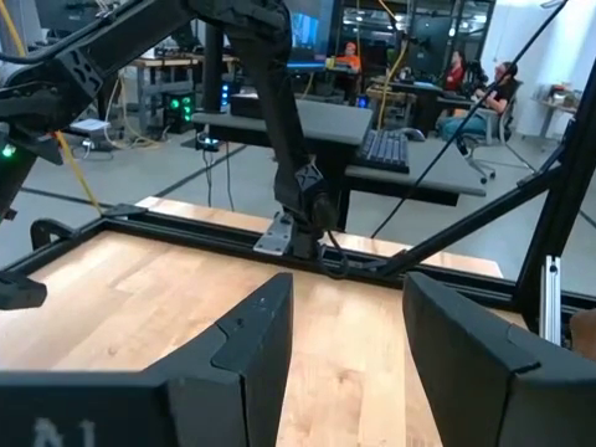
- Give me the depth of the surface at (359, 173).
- Close to 1041 mm.
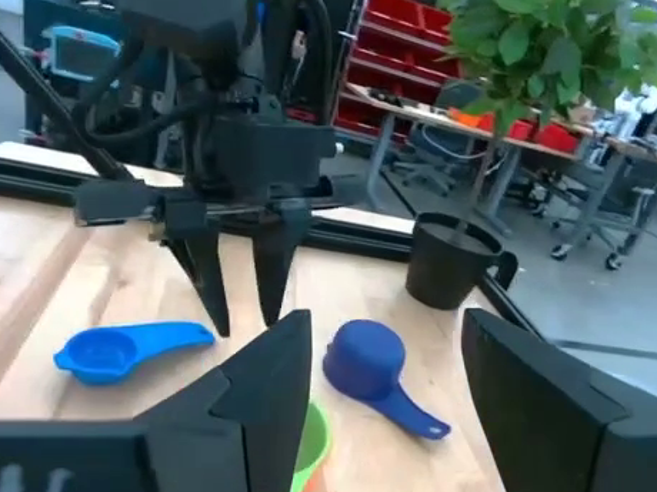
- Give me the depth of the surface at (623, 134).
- Close to 3007 mm.
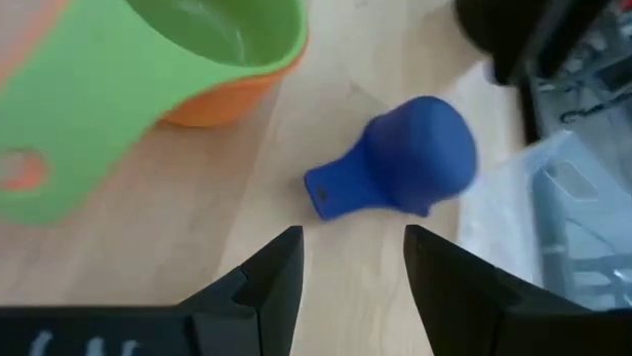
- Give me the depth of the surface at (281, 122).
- Close to 186 mm.
